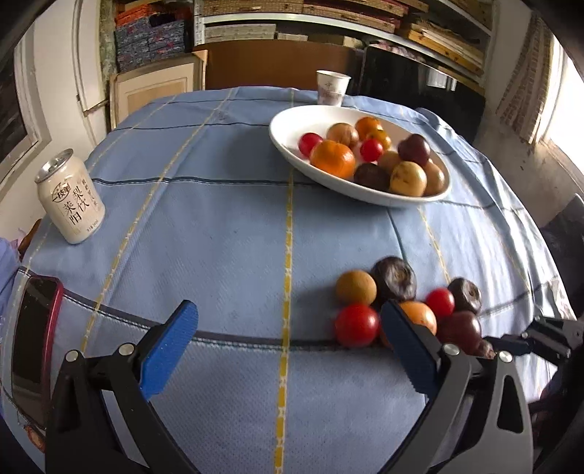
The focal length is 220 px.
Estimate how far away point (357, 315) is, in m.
0.127
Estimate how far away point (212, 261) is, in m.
0.173
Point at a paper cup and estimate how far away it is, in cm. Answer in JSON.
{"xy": [330, 87], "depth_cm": 38.7}
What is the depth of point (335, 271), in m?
0.176
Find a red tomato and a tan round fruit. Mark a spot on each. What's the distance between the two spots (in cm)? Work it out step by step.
Red tomato: at (356, 324), depth ≈ 12.4 cm
Tan round fruit: at (356, 287), depth ≈ 14.3 cm
Gap across the image ≈ 1.9 cm
Depth gap = 14.3 − 12.4 = 1.9 cm
Straight-line distance = √(gap across the image² + depth gap²) = √(1.9² + 1.9²) = 2.7 cm
